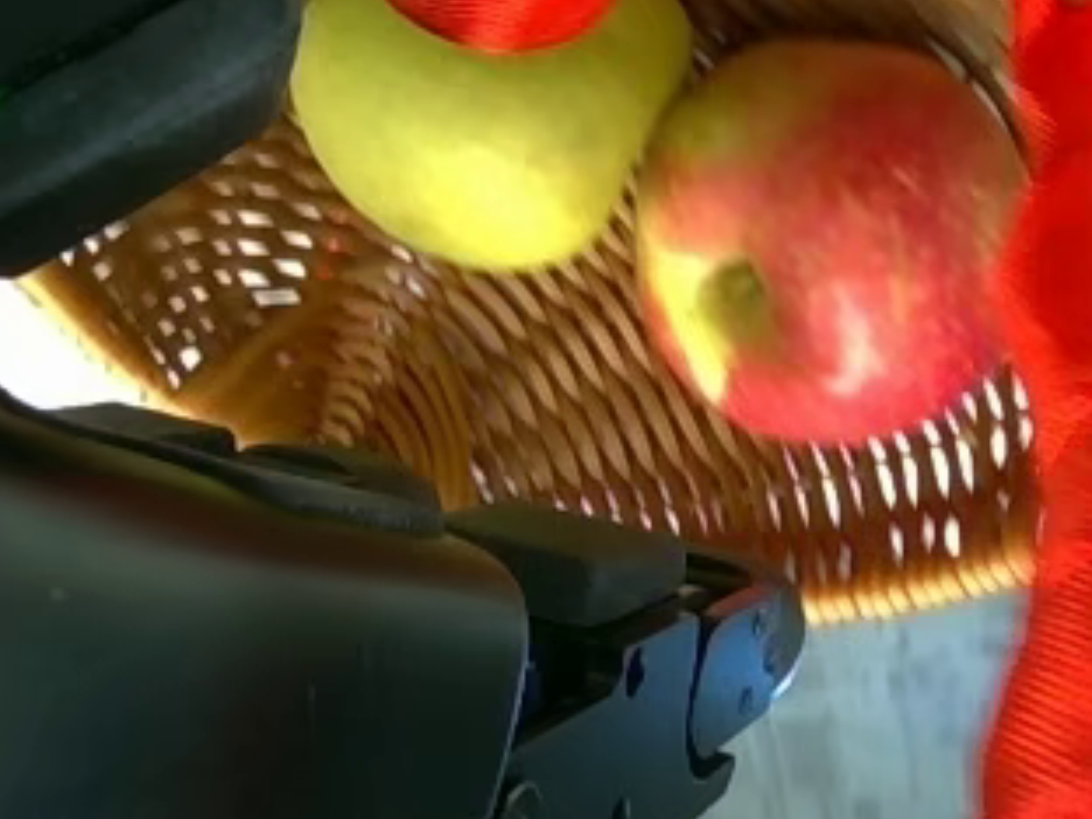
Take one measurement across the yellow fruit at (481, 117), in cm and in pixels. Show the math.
Physical size ≈ 5.7 cm
Edges: (299, 124), (666, 110)
Apparent size = √((666 - 299)² + (124 - 110)²) = 367 px
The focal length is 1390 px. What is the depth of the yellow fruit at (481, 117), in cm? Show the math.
Depth = focal length · physical size / apparent size = 1390 · 5.7 / 367 = 21.6 cm
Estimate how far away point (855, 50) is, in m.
0.210
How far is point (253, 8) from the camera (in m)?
0.085
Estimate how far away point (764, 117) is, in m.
0.203
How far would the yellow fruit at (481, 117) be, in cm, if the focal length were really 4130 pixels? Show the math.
Depth = focal length · physical size / apparent size = 4130 · 5.7 / 367 = 64.1 cm
